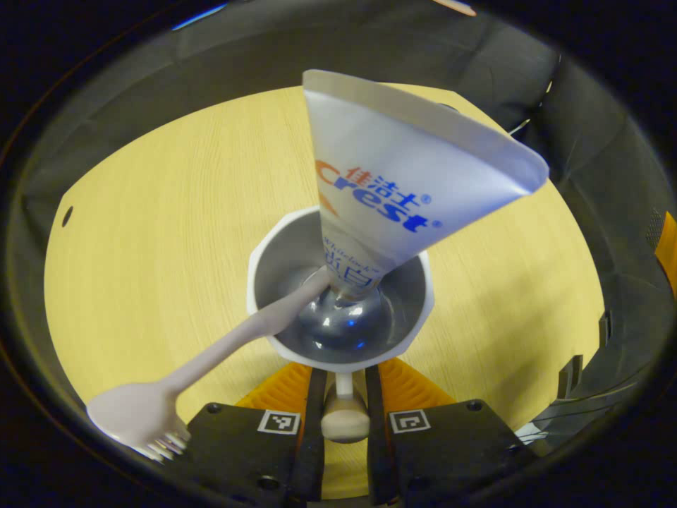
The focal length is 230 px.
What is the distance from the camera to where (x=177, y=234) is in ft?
0.736

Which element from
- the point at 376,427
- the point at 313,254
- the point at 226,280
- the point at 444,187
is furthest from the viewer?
the point at 226,280

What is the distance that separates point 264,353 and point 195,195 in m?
0.229

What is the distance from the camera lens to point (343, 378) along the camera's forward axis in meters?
0.100

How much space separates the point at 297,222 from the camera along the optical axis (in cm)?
11.8

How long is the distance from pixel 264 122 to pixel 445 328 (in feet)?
1.328

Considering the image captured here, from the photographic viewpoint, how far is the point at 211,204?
9.31 inches

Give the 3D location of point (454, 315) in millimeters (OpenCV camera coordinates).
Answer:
(132, 78, 225)

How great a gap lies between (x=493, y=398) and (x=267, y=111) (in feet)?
1.950

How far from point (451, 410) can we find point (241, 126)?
418mm

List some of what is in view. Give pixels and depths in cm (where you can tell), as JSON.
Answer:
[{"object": "cup", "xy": [340, 293]}, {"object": "toothbrush", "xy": [204, 356], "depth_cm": 6.5}, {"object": "toothpaste", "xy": [398, 180], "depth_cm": 4.2}]

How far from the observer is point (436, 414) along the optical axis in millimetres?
62

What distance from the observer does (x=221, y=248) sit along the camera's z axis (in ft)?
0.717

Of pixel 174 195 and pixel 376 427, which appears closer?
pixel 376 427

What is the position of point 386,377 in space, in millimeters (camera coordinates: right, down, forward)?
(25, 74, 101)

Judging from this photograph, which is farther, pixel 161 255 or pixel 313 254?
pixel 161 255

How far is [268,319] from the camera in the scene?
0.300 ft

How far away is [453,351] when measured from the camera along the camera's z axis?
8.24 inches
